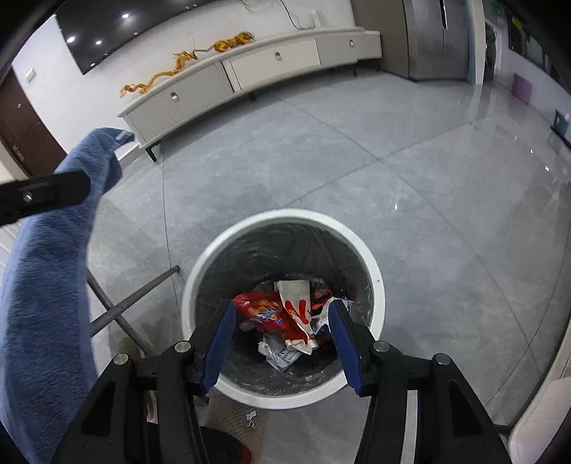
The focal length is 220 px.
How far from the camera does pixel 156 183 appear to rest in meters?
0.96

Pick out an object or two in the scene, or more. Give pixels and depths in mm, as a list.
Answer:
- white bin (379, 282): 226 mm
- white wrapper (298, 314): 346 mm
- red snack bag (262, 309): 336 mm

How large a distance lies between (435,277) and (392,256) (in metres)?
0.13

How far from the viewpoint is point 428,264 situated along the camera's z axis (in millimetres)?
470

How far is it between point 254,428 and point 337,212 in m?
0.58

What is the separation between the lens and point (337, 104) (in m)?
0.96

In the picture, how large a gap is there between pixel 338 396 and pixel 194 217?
0.71 metres

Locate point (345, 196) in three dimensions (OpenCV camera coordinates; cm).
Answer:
(19.3, -15.6, 63.4)

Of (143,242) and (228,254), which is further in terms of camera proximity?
(143,242)

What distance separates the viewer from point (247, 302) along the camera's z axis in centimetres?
33.3

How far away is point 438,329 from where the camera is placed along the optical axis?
387 mm

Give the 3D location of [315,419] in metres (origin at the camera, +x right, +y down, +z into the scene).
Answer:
(0.071, 0.362, 0.358)

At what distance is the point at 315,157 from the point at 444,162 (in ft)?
1.69

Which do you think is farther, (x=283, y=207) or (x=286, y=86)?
(x=286, y=86)

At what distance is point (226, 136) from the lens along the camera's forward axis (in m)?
1.01

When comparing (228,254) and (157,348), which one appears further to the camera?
(157,348)

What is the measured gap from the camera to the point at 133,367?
6.1 cm

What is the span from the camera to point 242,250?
0.33 metres
